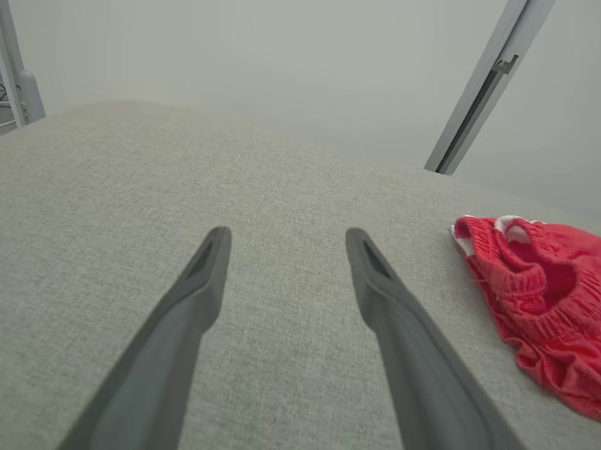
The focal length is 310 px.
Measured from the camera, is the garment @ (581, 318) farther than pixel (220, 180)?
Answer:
no
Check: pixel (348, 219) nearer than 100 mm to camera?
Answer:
no
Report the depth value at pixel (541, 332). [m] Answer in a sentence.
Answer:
The distance from the camera to pixel (541, 332) is 0.170 m.
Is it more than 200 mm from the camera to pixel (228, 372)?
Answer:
no
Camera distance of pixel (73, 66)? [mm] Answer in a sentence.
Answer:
From the viewpoint of this photo, pixel (73, 66) is 671 mm away.
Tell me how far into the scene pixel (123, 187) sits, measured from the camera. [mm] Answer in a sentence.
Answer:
The distance from the camera to pixel (123, 187) is 244 mm.
